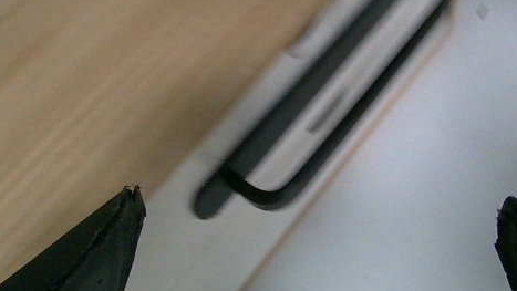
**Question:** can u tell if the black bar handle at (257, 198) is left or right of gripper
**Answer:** For the black bar handle at (257, 198), it's left.

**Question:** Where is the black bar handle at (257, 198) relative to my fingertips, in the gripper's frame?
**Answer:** It's 0.016 meters to the left, 0.070 meters down and 0.074 meters forward.

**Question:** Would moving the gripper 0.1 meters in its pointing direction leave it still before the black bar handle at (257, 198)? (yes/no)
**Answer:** No.

